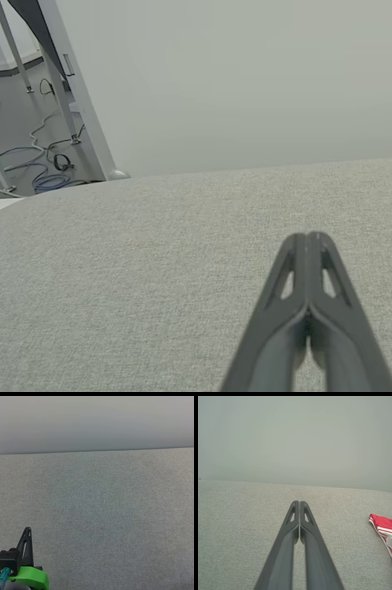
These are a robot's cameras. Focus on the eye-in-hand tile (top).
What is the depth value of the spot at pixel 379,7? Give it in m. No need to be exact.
0.55 m
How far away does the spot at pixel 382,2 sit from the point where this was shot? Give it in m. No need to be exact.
0.54 m
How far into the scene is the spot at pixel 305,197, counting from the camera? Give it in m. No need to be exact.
0.39 m
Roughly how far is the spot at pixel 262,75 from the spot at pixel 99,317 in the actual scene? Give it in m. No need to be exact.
0.48 m
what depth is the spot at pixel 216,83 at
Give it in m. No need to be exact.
0.69 m
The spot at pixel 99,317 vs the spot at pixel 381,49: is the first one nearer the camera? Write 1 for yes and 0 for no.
1
